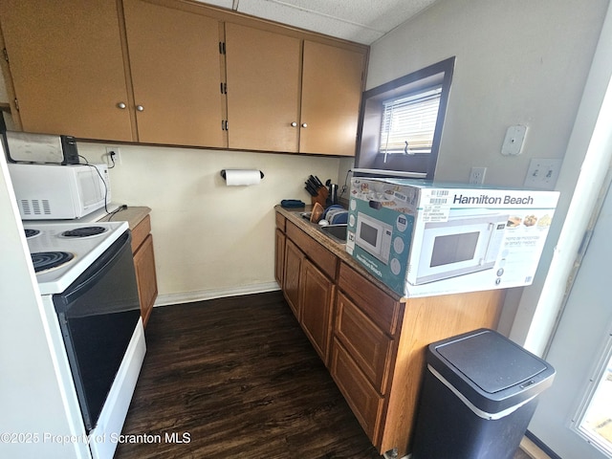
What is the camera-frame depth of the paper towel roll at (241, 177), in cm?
217.2
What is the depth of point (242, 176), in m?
2.195
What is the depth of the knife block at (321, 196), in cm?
244.3
